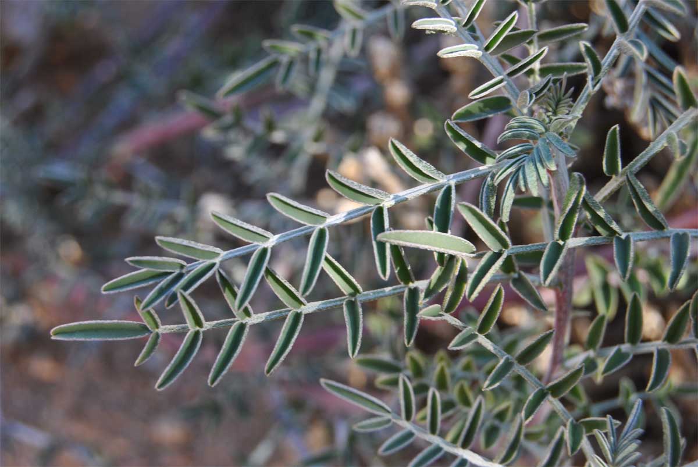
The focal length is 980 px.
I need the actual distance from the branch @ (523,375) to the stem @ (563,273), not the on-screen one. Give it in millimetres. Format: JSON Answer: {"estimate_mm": 18}
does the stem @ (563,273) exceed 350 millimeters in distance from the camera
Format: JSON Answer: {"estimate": false}
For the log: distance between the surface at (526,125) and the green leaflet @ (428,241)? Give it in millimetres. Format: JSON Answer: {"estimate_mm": 22}
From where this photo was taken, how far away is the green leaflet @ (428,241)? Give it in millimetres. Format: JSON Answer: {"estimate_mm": 143}
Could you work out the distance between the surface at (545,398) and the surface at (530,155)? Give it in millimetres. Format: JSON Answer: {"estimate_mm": 41}
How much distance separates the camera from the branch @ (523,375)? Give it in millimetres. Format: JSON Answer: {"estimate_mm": 156}
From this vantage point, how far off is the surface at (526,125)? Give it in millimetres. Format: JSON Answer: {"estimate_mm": 140}
